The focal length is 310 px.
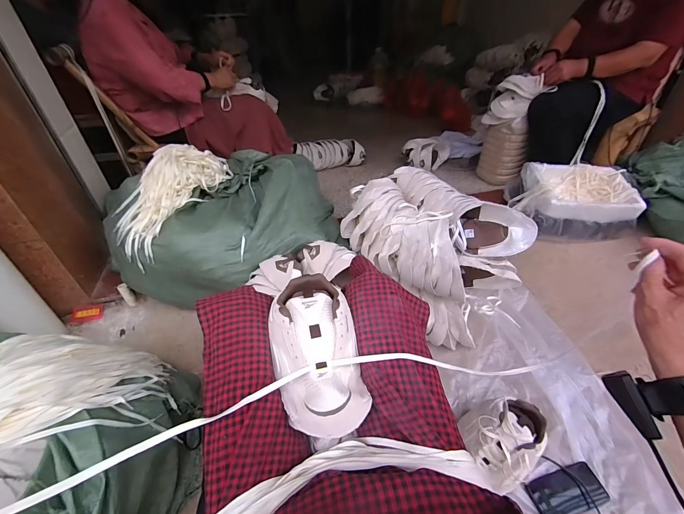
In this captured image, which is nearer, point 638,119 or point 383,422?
point 383,422

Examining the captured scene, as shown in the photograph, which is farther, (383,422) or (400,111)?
(400,111)

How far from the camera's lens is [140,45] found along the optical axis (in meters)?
1.009

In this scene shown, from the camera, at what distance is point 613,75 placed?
1116 mm

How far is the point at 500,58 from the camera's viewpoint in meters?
1.958

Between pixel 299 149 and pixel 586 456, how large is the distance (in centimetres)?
152.2

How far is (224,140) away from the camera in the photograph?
127.4 centimetres

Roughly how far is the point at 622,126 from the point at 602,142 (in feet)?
0.248

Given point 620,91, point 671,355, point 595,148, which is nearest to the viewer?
point 671,355

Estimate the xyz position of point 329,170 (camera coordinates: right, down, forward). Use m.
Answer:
(-0.069, -0.465, 1.686)

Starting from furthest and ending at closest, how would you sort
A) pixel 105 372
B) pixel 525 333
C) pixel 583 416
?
pixel 525 333
pixel 583 416
pixel 105 372

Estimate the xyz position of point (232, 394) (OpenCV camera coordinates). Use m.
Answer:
(-0.146, 0.184, 0.421)

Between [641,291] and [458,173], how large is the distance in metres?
1.257

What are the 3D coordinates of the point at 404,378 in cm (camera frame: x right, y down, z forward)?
(8.8, 17.0, 44.0)

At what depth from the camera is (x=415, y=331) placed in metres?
0.480

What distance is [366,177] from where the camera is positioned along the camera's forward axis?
5.177ft

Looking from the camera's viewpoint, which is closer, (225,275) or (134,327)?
(225,275)

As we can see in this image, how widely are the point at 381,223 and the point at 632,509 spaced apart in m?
0.827

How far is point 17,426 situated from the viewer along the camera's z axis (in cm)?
45.2

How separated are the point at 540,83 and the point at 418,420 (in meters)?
1.350

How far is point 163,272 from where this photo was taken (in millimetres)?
859

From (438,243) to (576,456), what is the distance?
576 millimetres

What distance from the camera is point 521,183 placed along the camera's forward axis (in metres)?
1.248
